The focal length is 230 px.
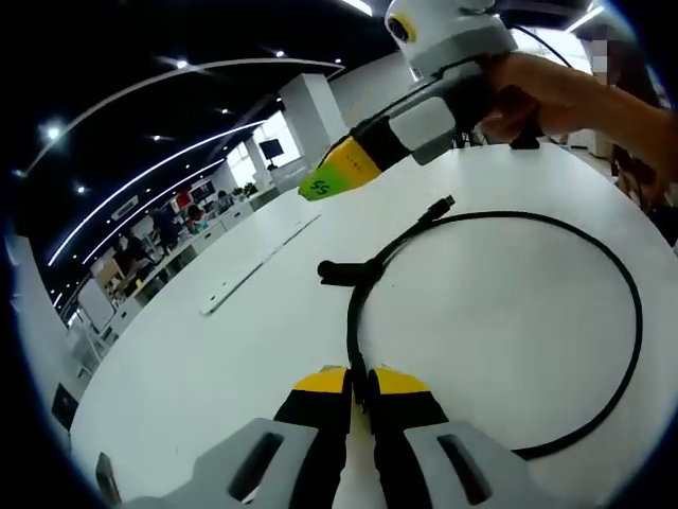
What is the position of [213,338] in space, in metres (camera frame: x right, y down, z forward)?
(-0.172, 0.093, 0.217)

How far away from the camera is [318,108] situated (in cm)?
326.8

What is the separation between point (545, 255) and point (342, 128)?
4384 millimetres

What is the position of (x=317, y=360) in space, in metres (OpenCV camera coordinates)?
(-0.028, 0.071, 0.149)

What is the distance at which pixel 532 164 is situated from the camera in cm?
30.6

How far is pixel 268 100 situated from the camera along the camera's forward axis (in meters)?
3.68

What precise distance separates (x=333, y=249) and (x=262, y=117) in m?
5.90

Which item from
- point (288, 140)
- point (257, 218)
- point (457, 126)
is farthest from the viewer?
point (288, 140)

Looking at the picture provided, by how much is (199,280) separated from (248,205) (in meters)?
2.02

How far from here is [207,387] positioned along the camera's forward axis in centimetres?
15.2

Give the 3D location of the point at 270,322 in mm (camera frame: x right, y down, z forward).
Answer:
(-86, 61, 206)

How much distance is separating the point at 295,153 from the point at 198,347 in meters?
5.57

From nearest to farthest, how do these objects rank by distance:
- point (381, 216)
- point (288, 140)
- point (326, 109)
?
point (381, 216) → point (326, 109) → point (288, 140)

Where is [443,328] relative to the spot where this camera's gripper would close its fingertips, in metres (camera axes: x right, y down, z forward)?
(0.059, -0.007, 0.010)

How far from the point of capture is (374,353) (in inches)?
5.44

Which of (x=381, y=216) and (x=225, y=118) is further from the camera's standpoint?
(x=225, y=118)

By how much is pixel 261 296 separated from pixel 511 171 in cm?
45.4

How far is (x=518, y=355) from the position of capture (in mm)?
94

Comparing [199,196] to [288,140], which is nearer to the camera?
[199,196]

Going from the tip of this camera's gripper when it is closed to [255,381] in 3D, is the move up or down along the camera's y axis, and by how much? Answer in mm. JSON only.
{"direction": "down", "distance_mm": 45}

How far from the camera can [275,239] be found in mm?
430

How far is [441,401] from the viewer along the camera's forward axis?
0.310 feet

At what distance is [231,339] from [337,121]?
4.35 meters

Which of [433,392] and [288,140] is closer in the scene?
[433,392]

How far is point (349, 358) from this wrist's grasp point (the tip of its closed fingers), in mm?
16

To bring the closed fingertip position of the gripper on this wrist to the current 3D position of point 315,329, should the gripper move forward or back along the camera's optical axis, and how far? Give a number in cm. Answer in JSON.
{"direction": "forward", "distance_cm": 5.4}

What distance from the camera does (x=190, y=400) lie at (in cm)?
14.1
